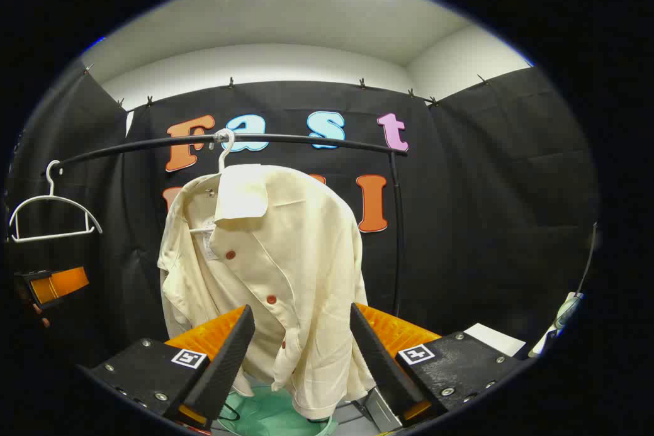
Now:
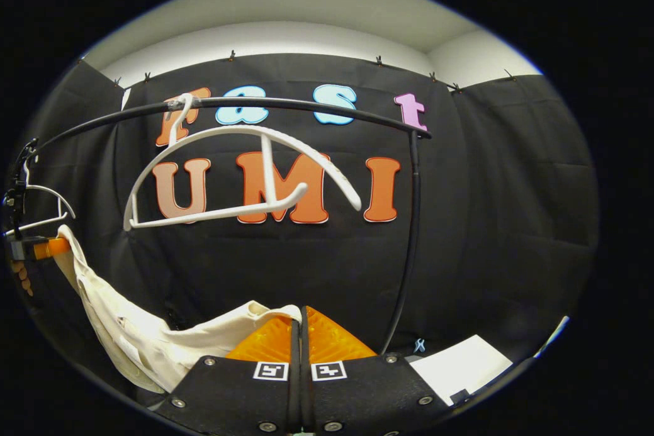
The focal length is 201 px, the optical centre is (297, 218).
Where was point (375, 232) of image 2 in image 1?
[369, 241]
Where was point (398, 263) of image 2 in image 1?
[393, 267]
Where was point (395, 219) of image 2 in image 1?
[386, 229]
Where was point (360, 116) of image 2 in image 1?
[350, 145]
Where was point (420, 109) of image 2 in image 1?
[401, 127]
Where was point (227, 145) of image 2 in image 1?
hidden
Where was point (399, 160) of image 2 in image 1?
[385, 176]
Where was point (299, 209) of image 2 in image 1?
hidden
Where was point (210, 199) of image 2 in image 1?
hidden
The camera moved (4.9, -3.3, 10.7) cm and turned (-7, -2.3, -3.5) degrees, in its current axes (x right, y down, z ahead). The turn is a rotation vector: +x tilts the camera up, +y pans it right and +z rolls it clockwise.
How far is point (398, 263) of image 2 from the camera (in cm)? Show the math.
Match in image 1: (393, 267)
Lens distortion: too large to triangulate
Depth ≈ 81.8 cm
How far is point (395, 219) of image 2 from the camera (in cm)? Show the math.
Match in image 1: (386, 229)
Lens distortion: too large to triangulate
Depth ≈ 80.0 cm
